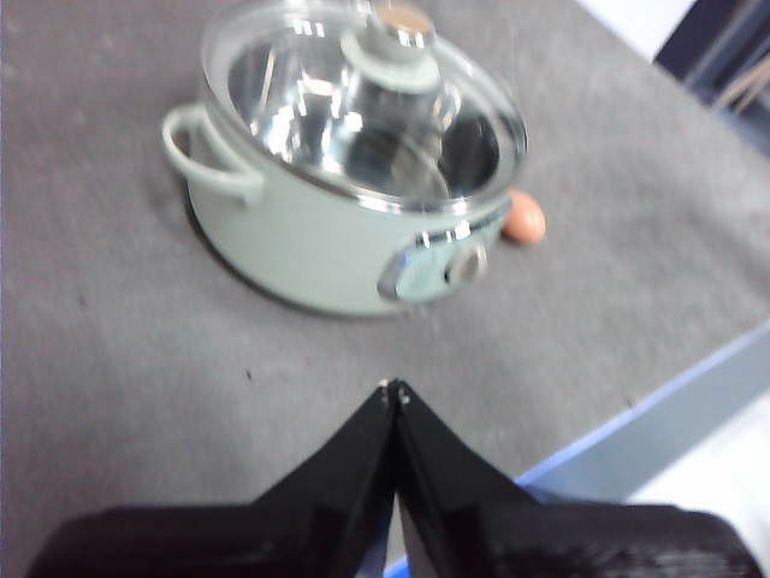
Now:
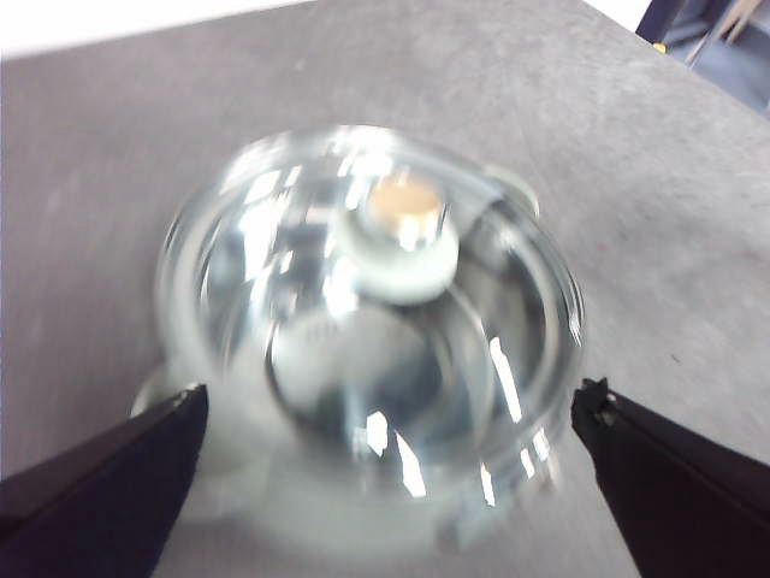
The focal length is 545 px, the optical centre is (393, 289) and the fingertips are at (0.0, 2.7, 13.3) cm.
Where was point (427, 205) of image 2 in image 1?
[419, 25]
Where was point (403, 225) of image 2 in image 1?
[401, 31]
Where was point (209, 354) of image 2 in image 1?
[234, 106]
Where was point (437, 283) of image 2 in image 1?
[417, 87]
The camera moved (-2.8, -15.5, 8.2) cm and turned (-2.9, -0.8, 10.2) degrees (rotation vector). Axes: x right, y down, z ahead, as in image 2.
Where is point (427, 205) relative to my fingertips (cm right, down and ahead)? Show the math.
Match in image 1: (419, 25)
Lens distortion: small
Corrected for the turn = (419, 25) rotated by (2.9, 0.8, -10.2) degrees = (376, -11)
Shift in y = -11 − 205 = -216 px
Pixels from centre = -11 − 289 = -300 px
Depth = (focal length × move down − pixels from centre × move ahead) ÷ shift = (545 × (-15.5) − (-300) × 8.2) ÷ (-216) = (-8447.5 − (-2460)) ÷ (-216) = -5987.5 ÷ (-216) = 27.7 cm
Right of the camera = (x − centre x) × depth ÷ focal length = (427 − 393) × 27.7 ÷ 545 = 1.7 cm
Down from the camera = (y − centre y) × depth ÷ focal length = (205 − 289) × 27.7 ÷ 545 = -4.3 cm
From the fingertips = (right, down, depth) − fingertips = (1.7, -4.3, 27.7) − (0.0, 2.7, 13.3) = (1.7, -7.0, 14.4) cm
Between the fingers? no
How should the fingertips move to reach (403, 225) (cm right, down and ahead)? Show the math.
Match in image 1: (401, 31)
Lens distortion: small
Corrected for the turn = (401, 31) rotated by (2.9, 0.8, -10.2) degrees = (359, -1)
Shift in y = -1 − 225 = -226 px
Pixels from centre = -1 − 289 = -290 px
Depth = (focal length × move down − pixels from centre × move ahead) ÷ shift = (545 × (-15.5) − (-290) × 8.2) ÷ (-226) = (-8447.5 − (-2378)) ÷ (-226) = -6069.5 ÷ (-226) = 26.9 cm
Right of the camera = (x − centre x) × depth ÷ focal length = (403 − 393) × 26.9 ÷ 545 = 0.5 cm
Down from the camera = (y − centre y) × depth ÷ focal length = (225 − 289) × 26.9 ÷ 545 = -3.2 cm
From the fingertips = (right, down, depth) − fingertips = (0.5, -3.2, 26.9) − (0.0, 2.7, 13.3) = (0.5, -5.9, 13.6) cm
Between the fingers? no
